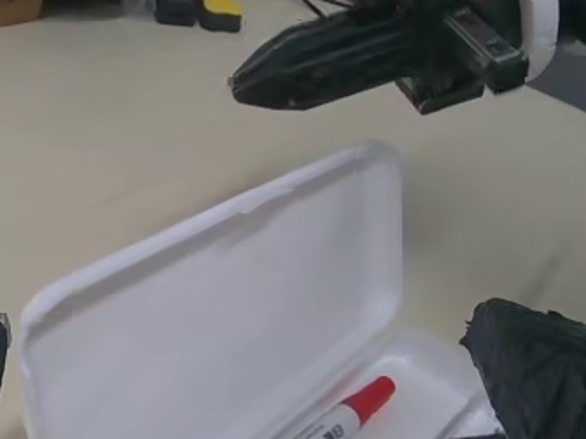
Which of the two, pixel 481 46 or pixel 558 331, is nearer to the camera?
pixel 558 331

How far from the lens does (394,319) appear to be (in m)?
0.363

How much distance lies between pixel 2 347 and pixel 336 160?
7.64 inches

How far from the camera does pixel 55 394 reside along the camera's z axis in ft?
0.601

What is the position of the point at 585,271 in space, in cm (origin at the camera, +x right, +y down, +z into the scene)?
(17.7, 3.3, 45.2)

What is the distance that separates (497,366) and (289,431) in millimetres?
189

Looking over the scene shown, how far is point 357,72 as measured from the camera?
0.274 meters

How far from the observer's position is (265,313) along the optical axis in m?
0.264

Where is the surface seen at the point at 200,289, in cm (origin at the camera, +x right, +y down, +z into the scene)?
(-3.1, 2.3, 23.0)

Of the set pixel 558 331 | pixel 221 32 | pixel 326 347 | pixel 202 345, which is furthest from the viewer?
pixel 221 32

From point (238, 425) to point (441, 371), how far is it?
0.116 meters

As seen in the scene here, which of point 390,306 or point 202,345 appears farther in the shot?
point 390,306

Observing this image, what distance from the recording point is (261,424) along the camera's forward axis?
0.271 m

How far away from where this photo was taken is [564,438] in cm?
8.3

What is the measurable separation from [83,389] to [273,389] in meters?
0.105

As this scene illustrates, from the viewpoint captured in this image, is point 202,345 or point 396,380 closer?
point 202,345

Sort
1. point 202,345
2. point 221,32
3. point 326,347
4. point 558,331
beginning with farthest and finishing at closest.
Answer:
1. point 221,32
2. point 326,347
3. point 202,345
4. point 558,331

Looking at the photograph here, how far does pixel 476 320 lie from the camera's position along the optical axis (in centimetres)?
11.0

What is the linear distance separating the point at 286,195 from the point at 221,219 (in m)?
0.036

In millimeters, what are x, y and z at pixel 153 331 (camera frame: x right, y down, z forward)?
(-44, 35, 214)

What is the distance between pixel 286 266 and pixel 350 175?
0.048m

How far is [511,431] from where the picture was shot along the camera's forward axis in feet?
0.316

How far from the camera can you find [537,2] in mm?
261
